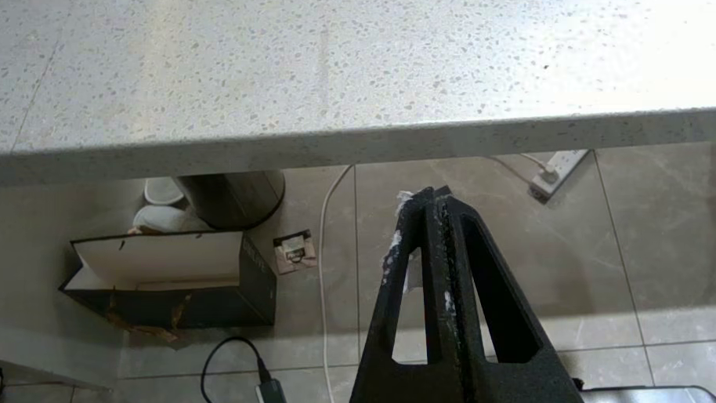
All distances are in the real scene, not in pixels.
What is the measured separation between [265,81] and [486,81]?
0.138 metres

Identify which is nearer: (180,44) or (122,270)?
(180,44)

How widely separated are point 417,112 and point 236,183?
87.7 centimetres

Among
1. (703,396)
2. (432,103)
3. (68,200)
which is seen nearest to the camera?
(432,103)

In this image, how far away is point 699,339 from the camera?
102.9cm

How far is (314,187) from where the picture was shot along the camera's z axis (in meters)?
1.307

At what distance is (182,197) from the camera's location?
4.203 feet

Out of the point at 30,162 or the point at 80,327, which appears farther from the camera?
the point at 80,327

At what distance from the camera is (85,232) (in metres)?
1.072

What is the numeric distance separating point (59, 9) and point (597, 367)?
1.089m

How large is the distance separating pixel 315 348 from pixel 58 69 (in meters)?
0.880

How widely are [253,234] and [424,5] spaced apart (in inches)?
38.90

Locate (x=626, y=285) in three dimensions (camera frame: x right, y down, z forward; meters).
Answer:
(0.609, 0.188, 1.105)

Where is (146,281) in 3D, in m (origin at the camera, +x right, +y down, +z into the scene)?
(-0.385, 0.144, 0.932)

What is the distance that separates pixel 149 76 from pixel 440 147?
0.191 metres

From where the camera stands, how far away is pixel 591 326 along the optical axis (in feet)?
3.510

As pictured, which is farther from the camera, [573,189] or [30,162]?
[573,189]

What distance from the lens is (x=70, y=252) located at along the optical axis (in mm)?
1025

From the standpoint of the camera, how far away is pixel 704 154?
1237 millimetres

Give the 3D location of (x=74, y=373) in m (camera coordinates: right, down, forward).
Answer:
(-0.573, 0.346, 1.026)

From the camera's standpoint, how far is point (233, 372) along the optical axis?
1.109 meters

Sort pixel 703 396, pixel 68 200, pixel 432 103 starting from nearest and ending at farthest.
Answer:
1. pixel 432 103
2. pixel 703 396
3. pixel 68 200

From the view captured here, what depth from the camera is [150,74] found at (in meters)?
0.334
